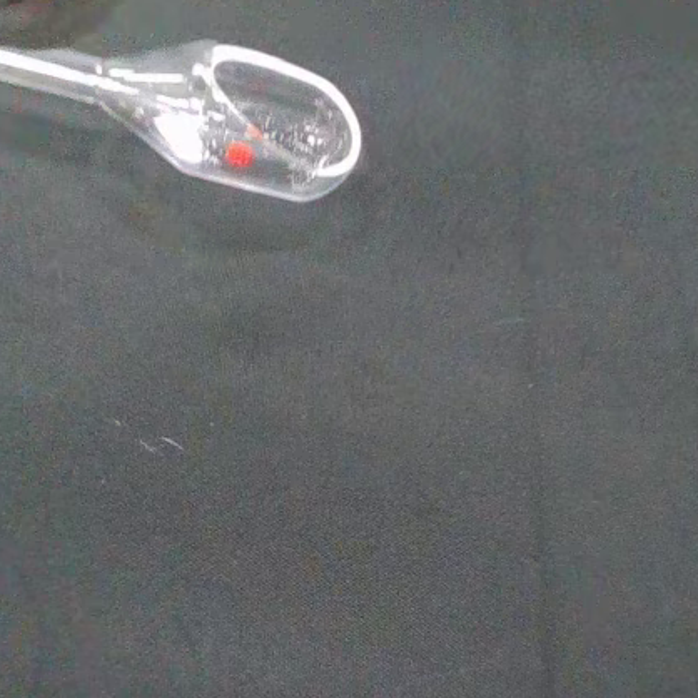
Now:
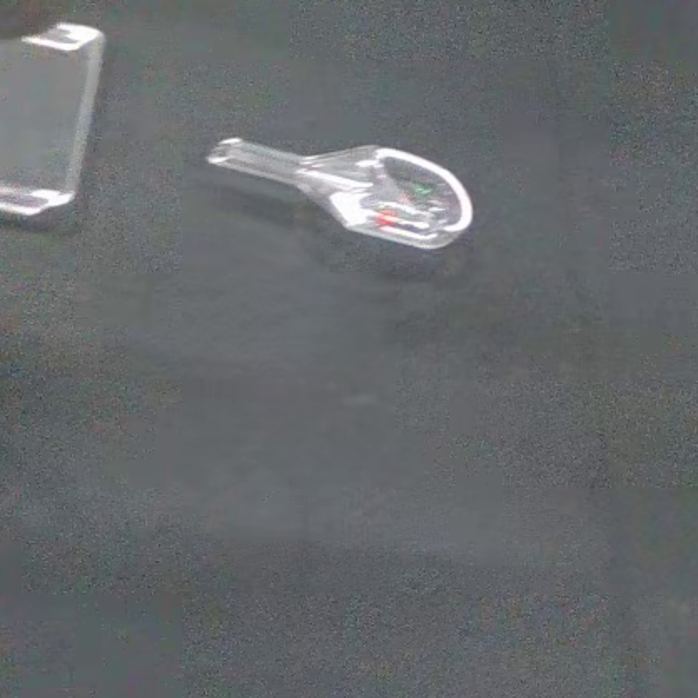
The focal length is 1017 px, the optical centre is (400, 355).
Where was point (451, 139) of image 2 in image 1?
[354, 34]
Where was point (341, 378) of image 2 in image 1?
[139, 408]
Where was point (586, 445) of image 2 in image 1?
[519, 502]
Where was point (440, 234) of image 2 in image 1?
[317, 178]
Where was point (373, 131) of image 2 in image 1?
[239, 21]
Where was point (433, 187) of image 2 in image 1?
[307, 107]
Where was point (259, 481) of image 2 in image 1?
out of view
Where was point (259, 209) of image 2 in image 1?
[39, 141]
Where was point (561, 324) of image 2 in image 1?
[496, 313]
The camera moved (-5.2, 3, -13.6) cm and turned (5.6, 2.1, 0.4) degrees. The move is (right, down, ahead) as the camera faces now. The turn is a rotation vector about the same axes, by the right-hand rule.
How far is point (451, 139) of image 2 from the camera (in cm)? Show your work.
In image 1: (354, 34)
Lens distortion: small
Without the rotation = (354, 34) rotated by (-5.6, -2.1, -0.4) degrees = (316, 140)
Shift in x = 316 - 451 = -135 px
Pixels from centre = 316 - 400 = -84 px
Depth = (focal length * move right - pixels from centre * move ahead) / shift = (1017 * (-5.2) - (-84) * (-13.6)) / (-135) = (-5288.4 - 1142.4) / (-135) = -6430.8 / (-135) = 47.6 cm
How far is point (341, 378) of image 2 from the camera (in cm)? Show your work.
In image 1: (139, 408)
Lens distortion: small
Without the rotation = (139, 408) rotated by (-5.6, -2.1, -0.4) degrees = (97, 512)
Shift in x = 97 - 341 = -244 px
Pixels from centre = 97 - 400 = -303 px
Depth = (focal length * move right - pixels from centre * move ahead) / shift = (1017 * (-5.2) - (-303) * (-13.6)) / (-244) = (-5288.4 - 4120.8) / (-244) = -9409.2 / (-244) = 38.6 cm
